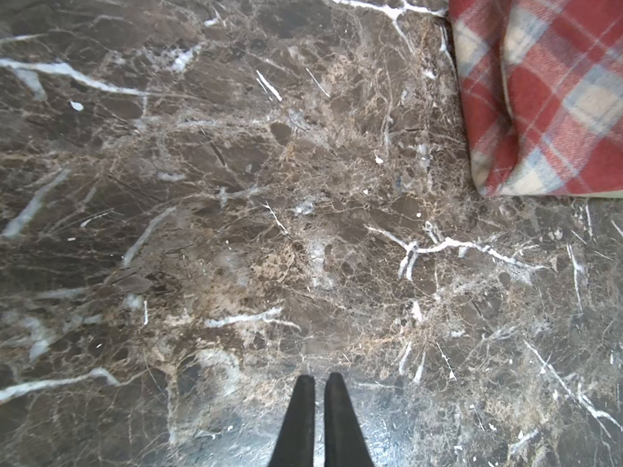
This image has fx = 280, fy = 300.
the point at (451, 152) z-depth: 26.9 centimetres
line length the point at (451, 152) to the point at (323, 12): 16.8 centimetres
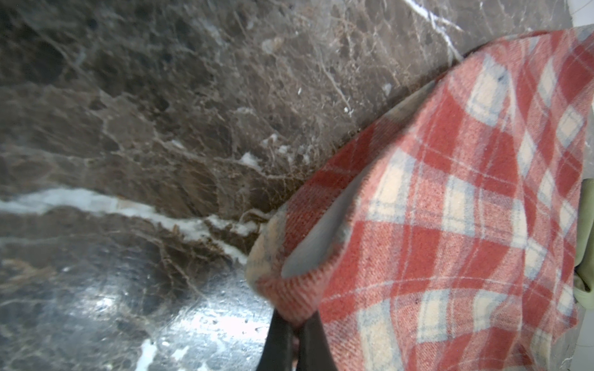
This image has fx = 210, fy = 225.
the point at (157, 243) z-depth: 9.2 centimetres
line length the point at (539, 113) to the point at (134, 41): 33.7 centimetres
